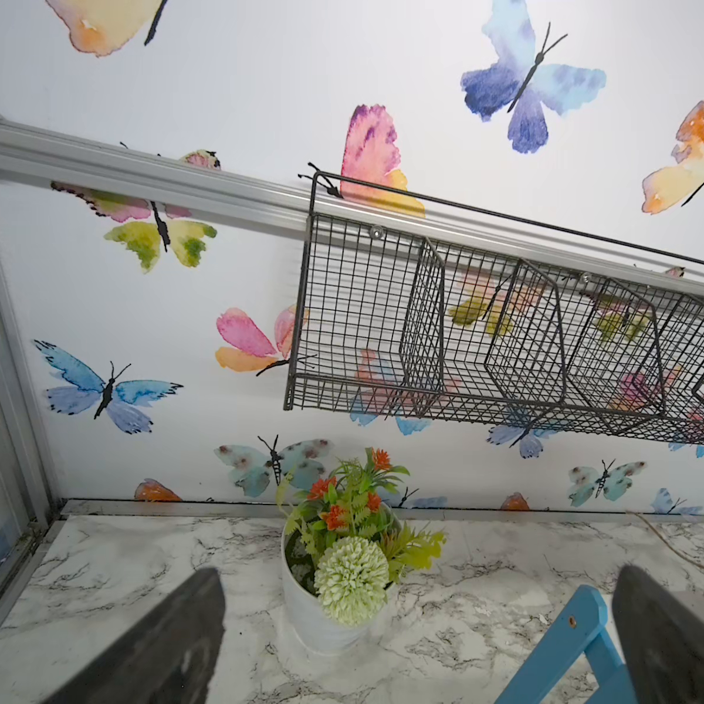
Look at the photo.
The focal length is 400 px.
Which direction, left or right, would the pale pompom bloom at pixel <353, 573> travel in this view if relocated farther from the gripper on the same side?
Left
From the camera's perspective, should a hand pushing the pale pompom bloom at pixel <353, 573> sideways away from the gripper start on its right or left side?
Right
